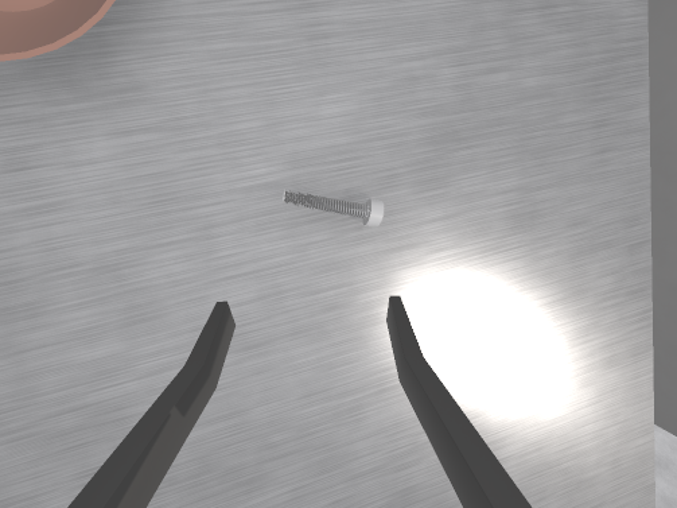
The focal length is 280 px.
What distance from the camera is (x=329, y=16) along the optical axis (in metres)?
0.189

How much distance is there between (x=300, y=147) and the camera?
0.196 meters

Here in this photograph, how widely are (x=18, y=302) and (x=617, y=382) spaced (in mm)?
496

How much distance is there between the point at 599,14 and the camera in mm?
226

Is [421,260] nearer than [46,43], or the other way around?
[46,43]

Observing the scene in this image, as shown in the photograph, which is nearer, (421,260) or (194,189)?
(194,189)

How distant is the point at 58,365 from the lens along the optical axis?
18.5 centimetres

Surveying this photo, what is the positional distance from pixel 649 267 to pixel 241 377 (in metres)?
0.378

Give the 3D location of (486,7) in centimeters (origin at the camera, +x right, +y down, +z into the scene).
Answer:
(10.7, -17.9, 20.8)

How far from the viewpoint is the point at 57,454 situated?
0.192 metres

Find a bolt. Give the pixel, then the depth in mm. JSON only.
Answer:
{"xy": [366, 212], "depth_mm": 197}

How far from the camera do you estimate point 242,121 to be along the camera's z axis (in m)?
0.187

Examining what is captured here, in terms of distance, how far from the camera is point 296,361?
0.216m

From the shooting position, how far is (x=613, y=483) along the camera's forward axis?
11.81 inches

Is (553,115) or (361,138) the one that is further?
(553,115)

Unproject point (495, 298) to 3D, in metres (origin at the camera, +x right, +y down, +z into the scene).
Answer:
(0.134, 0.038, 0.242)

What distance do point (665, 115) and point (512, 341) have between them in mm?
432

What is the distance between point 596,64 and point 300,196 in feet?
0.864
